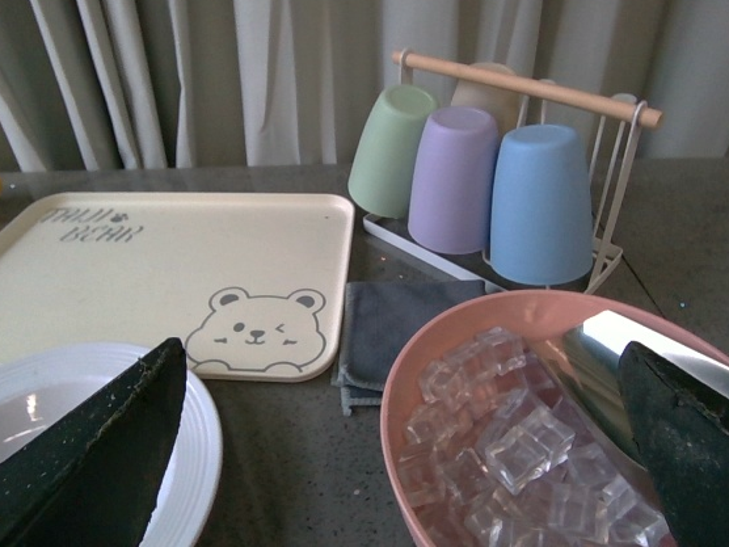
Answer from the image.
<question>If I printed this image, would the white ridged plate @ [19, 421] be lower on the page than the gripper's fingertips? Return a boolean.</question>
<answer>True.</answer>
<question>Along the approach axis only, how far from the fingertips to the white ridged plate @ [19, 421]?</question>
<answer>16.3 cm.</answer>
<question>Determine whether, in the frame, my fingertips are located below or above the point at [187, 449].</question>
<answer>Above.</answer>
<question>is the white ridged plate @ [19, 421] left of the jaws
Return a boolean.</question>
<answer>True</answer>
